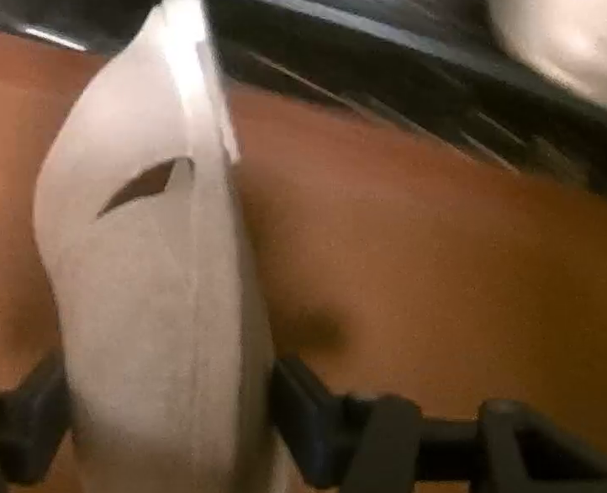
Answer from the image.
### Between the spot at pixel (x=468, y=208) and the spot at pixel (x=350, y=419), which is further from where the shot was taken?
The spot at pixel (x=468, y=208)

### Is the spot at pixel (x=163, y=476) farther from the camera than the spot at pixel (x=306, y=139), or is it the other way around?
The spot at pixel (x=306, y=139)

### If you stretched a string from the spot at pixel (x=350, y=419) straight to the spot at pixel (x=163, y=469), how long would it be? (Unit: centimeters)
Approx. 4.1cm

